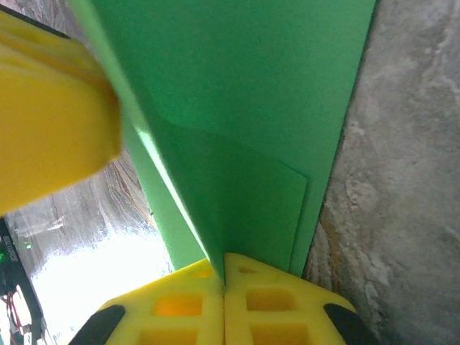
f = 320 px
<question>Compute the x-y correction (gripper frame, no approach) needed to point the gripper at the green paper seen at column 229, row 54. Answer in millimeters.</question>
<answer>right: 1, up: 61</answer>
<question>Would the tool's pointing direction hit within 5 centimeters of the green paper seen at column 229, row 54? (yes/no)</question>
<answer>No</answer>
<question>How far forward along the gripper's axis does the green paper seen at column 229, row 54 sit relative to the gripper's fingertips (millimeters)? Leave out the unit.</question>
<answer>10</answer>
